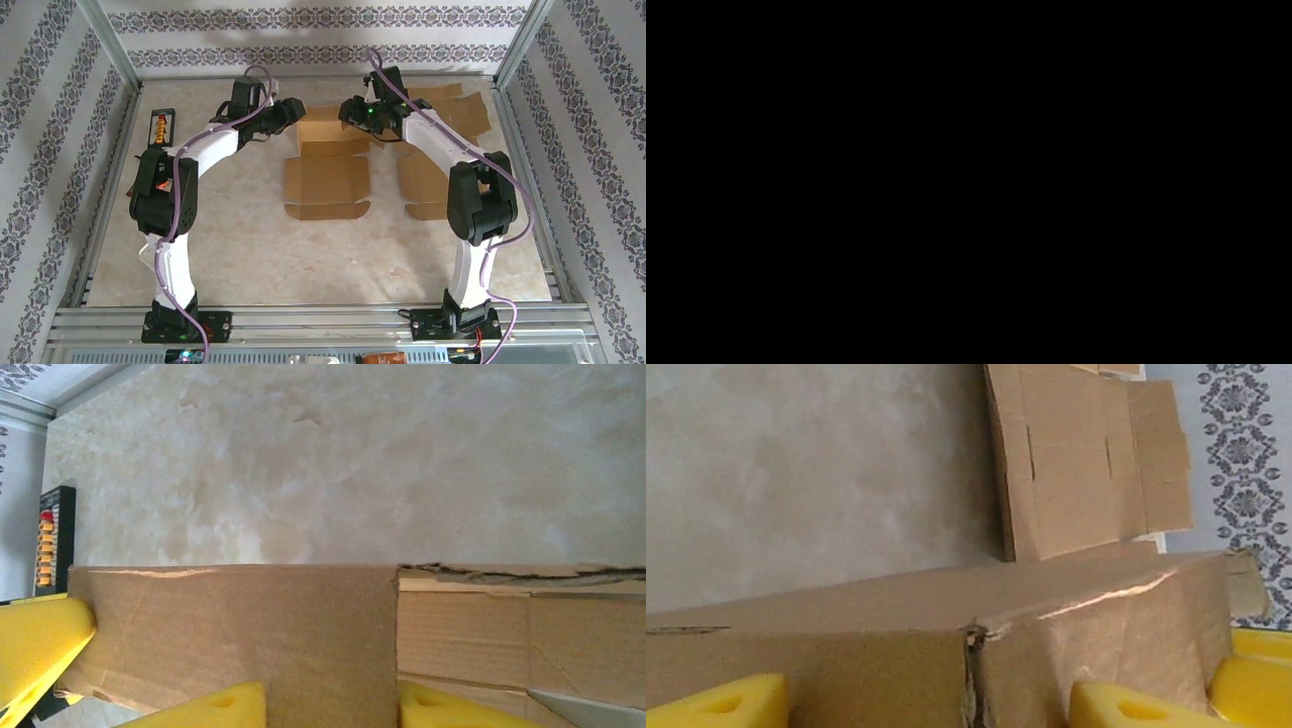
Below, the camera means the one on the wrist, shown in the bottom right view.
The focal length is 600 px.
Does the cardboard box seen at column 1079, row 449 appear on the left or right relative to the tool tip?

Looks like right.

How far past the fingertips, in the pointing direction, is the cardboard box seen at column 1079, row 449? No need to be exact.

371 millimetres or so.

